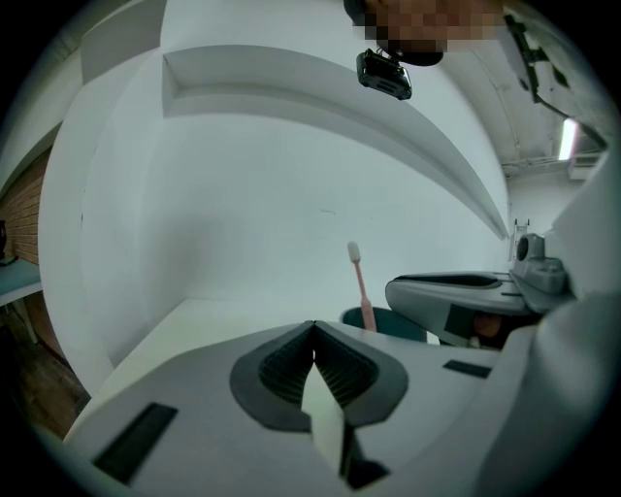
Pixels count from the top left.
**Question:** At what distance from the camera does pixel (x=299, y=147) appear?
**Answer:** About 38.9 centimeters.

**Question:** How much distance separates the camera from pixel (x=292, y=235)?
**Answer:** About 41.5 centimeters.

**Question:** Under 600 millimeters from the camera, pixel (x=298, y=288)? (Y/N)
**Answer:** Y.

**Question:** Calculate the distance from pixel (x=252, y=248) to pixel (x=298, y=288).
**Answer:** About 18.1 centimeters.

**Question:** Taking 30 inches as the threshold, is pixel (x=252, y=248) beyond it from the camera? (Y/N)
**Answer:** N.

